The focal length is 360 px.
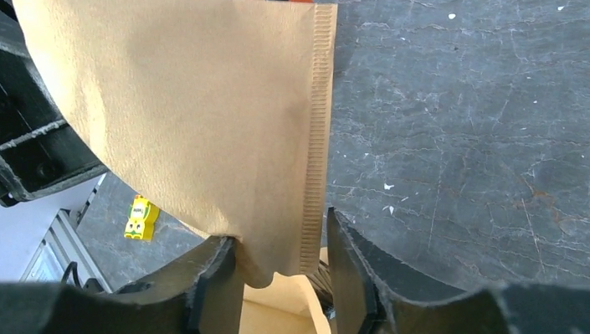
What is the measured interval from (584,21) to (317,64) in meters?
0.346

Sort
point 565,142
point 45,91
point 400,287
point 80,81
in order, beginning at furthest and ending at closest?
point 565,142 → point 45,91 → point 80,81 → point 400,287

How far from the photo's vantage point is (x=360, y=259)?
92 mm

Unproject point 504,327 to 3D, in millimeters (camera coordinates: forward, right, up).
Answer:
(32, 19, -14)

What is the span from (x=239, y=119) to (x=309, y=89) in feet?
0.085

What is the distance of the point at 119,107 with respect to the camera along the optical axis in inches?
4.43

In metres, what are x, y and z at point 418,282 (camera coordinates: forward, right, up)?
(0.077, 0.026, -0.025)

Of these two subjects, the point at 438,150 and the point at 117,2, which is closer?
the point at 117,2

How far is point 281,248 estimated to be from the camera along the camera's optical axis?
125 mm

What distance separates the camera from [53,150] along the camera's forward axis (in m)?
0.149

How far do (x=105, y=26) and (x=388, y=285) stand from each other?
111 millimetres

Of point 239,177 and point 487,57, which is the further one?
point 487,57

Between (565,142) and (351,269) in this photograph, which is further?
(565,142)

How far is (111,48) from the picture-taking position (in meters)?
0.112

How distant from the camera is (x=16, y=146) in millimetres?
141

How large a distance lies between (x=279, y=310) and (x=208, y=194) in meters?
0.183

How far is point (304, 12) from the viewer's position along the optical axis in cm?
12.3

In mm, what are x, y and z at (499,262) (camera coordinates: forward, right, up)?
(311, 177, -83)

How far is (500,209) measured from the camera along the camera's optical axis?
323 millimetres

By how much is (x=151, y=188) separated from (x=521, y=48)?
379mm

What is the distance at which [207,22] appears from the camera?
11.9cm

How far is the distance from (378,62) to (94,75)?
376mm

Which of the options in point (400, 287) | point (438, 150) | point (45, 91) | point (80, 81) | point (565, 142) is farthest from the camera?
point (438, 150)
